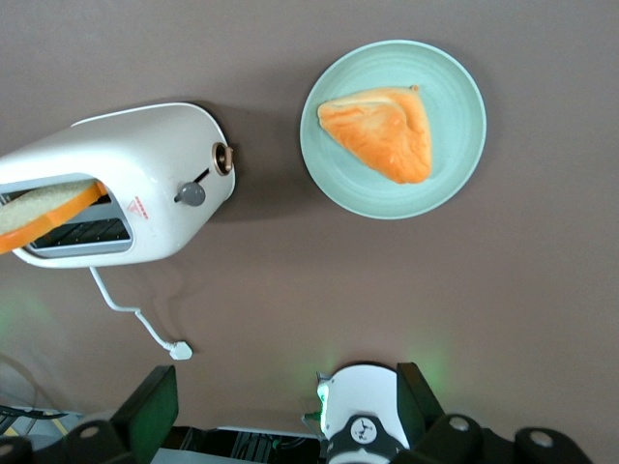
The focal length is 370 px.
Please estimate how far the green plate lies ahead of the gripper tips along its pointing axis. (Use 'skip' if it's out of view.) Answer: 0.274 m.
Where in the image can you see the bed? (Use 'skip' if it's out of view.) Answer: skip
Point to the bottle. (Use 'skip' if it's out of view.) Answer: skip
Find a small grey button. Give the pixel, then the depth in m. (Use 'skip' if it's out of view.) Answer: 191,195, 0.346 m
